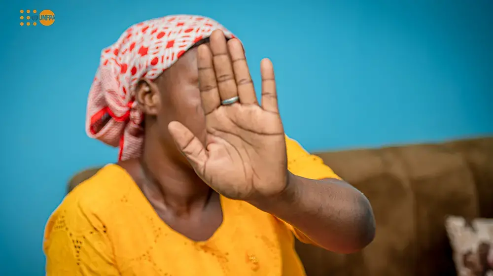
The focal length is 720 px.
How far does the patterned head wrap at column 133, row 66 lie from the point of view of this shot?
A: 0.77 m
B: 1.26 m
=> B
